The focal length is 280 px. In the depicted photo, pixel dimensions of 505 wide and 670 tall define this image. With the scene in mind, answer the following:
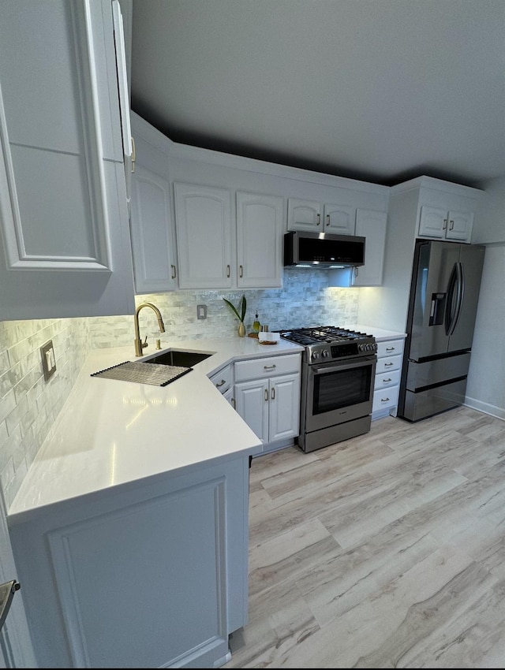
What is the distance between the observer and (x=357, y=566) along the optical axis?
1.45 metres

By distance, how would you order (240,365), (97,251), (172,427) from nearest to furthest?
(97,251) → (172,427) → (240,365)

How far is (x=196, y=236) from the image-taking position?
2.08 meters

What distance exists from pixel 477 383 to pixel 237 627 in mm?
3300

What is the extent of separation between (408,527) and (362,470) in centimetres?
50

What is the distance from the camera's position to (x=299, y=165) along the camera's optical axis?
98.0 inches

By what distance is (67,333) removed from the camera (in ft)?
4.34

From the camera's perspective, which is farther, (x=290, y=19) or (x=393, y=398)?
(x=393, y=398)

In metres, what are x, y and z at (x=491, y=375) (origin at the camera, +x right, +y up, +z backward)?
(2.52, -0.43, -2.98)

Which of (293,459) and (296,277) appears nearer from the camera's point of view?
(293,459)

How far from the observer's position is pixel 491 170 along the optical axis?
260 centimetres

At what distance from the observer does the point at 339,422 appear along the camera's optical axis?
8.14 feet

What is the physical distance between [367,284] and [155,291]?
205 centimetres

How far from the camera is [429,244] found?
2.50 metres

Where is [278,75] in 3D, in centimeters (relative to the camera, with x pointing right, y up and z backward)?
(13, 132, -144)

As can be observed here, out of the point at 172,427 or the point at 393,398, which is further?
the point at 393,398

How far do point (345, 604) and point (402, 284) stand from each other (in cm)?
247

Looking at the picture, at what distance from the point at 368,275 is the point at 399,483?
1.85m

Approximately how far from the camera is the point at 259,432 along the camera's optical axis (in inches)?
87.0

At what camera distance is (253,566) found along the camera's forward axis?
146 cm

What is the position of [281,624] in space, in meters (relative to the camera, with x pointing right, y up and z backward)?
(0.12, -1.20, -1.17)

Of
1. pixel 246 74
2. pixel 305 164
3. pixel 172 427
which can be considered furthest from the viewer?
pixel 305 164

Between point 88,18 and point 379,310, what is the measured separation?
294 centimetres
